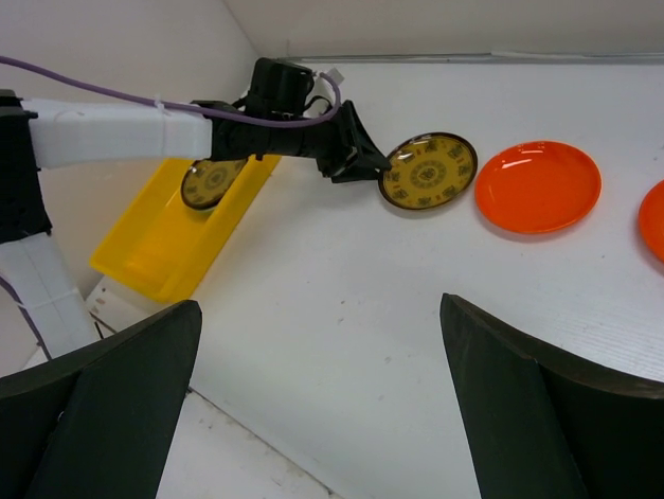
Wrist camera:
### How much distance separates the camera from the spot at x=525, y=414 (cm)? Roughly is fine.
Roughly 8 cm

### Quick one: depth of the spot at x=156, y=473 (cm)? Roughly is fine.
Roughly 11 cm

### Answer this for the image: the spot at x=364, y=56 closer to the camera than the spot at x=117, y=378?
No

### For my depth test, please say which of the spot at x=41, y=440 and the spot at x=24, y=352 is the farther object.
The spot at x=24, y=352

